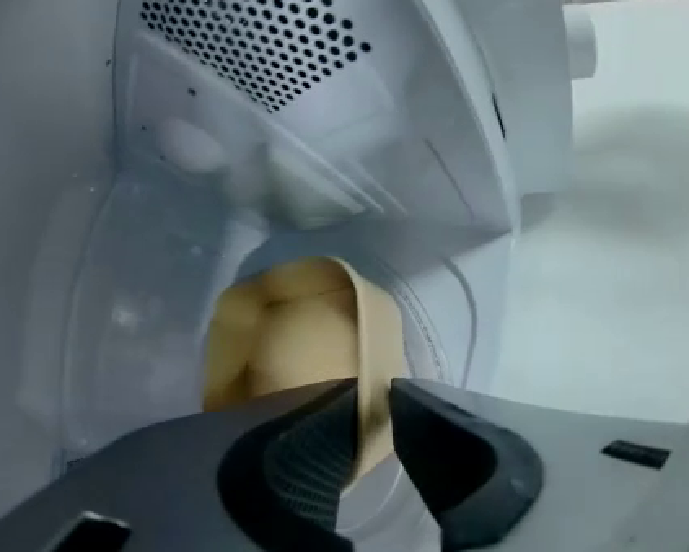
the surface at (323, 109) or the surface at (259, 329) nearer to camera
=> Looks like the surface at (323, 109).
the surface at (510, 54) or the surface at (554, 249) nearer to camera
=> Looks like the surface at (510, 54).
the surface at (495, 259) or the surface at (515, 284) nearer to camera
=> Looks like the surface at (495, 259).
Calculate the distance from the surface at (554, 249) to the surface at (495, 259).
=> Straight line: 5.7cm.
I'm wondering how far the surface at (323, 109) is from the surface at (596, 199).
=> ~18.5cm
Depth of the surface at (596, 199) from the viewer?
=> 11.2cm or so.
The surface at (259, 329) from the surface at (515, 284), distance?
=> ~18.6cm
